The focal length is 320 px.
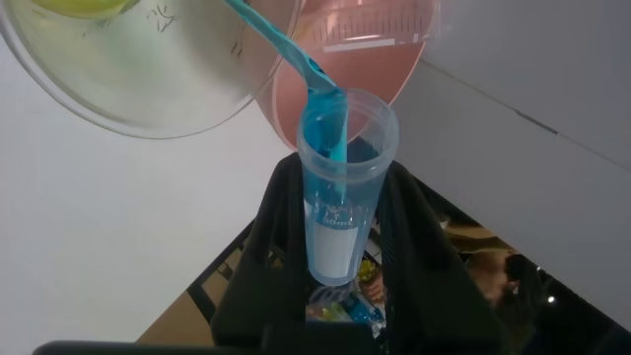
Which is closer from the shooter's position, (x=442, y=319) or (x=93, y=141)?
(x=442, y=319)

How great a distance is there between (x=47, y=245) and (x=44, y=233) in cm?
1.2

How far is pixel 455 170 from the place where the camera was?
0.527 m

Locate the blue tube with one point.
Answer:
(338, 201)

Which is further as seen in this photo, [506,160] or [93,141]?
[506,160]

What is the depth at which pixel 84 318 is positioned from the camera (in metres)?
0.283

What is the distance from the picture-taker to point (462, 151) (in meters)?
0.478

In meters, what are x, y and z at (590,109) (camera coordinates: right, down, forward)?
(0.244, -0.063, 0.279)

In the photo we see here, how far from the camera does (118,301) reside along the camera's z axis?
302mm

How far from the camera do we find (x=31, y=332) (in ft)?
0.823

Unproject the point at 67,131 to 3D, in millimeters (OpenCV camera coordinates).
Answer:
(-139, -28, 180)

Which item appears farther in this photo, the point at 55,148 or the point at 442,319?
the point at 55,148

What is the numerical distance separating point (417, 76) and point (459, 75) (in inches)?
2.84

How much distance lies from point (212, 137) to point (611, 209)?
1.361 feet

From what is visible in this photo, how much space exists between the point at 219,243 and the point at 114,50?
0.777ft

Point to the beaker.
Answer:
(148,84)

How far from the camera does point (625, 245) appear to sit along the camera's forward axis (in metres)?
0.359

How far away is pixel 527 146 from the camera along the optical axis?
0.369 meters

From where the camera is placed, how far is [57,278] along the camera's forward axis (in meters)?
0.237
